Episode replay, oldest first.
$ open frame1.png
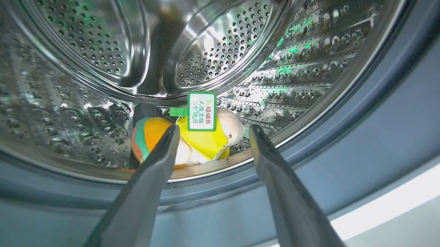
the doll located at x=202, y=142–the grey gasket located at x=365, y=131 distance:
16.8 centimeters
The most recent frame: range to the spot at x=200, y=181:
20.6 centimeters
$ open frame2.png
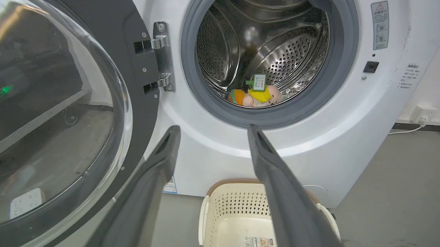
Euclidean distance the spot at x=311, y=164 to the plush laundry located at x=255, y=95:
24.4 centimeters
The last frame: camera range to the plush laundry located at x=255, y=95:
51.9 centimeters
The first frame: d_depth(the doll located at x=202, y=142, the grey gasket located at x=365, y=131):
6.4 centimeters
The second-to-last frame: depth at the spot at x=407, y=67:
13.2 centimeters
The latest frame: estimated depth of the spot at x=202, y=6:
30.2 centimeters
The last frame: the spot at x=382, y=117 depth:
36.8 centimeters
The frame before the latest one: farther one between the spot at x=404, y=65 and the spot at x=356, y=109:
the spot at x=356, y=109
